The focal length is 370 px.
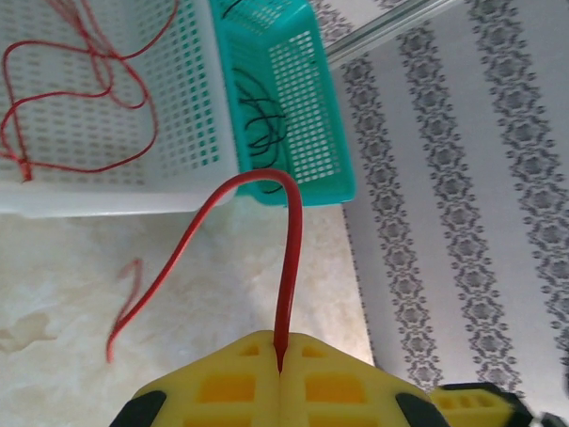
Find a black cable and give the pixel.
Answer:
[260,117]

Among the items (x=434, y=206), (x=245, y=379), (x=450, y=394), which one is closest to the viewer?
(x=245, y=379)

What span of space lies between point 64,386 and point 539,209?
718mm

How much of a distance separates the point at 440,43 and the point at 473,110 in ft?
0.490

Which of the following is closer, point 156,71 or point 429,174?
point 156,71

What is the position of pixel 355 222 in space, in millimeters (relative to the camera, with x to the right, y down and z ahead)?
(160, 20, 837)

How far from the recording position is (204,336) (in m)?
0.437

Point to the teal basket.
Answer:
(307,102)

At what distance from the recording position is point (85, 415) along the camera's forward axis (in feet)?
1.045

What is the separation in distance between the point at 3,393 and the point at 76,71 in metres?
0.302

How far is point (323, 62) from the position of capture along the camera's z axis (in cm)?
62.1

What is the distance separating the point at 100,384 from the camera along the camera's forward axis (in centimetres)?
33.5

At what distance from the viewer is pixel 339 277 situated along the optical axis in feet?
2.328

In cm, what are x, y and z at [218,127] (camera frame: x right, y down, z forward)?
(-7.0, -9.1, 39.1)

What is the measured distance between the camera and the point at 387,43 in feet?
2.576

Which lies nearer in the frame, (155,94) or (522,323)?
(155,94)

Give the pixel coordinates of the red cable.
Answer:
(285, 272)

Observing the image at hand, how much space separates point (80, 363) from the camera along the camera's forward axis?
1.066 ft

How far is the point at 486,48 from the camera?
674 millimetres

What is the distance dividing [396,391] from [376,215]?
765mm
